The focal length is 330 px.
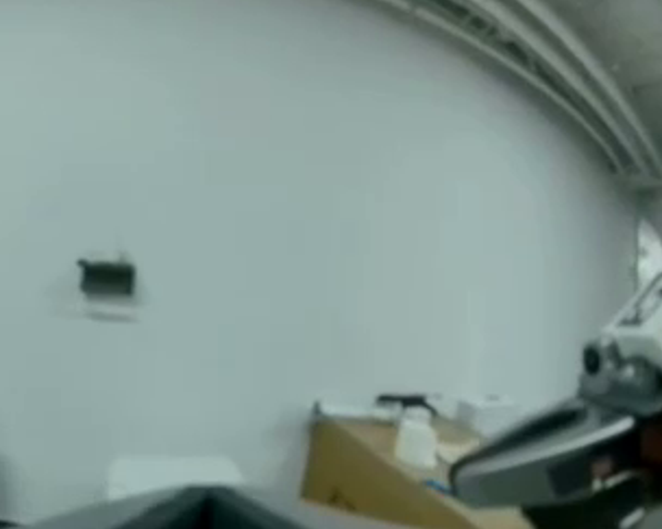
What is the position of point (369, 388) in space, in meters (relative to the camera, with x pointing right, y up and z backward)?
(0.172, -0.489, -1.314)

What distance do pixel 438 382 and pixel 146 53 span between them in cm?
177.5

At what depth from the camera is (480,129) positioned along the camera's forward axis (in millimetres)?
1758

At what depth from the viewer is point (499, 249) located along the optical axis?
176.5cm

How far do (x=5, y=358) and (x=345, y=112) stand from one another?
1533mm

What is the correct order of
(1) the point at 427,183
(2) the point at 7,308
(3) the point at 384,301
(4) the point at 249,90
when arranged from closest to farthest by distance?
1. (2) the point at 7,308
2. (4) the point at 249,90
3. (3) the point at 384,301
4. (1) the point at 427,183

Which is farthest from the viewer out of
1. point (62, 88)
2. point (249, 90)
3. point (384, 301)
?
point (384, 301)

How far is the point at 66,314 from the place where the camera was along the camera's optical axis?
2.528ft

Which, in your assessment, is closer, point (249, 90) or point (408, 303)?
point (249, 90)

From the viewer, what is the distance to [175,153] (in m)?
0.989

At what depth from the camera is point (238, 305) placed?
3.476ft

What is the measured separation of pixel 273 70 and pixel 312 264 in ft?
2.444

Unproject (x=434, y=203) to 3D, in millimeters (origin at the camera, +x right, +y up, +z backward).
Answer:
(455, 268, -1535)

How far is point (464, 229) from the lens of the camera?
1628 millimetres

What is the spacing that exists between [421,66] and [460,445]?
1.608 meters

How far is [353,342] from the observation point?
1.282 metres

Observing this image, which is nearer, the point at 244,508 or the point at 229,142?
the point at 244,508

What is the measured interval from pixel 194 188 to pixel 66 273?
50.3 centimetres

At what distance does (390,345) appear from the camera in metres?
1.374

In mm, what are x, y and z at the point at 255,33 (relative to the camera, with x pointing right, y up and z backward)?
(-222, 906, -1178)

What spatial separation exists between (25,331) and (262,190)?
929 mm

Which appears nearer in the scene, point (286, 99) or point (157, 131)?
point (157, 131)

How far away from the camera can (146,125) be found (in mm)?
949
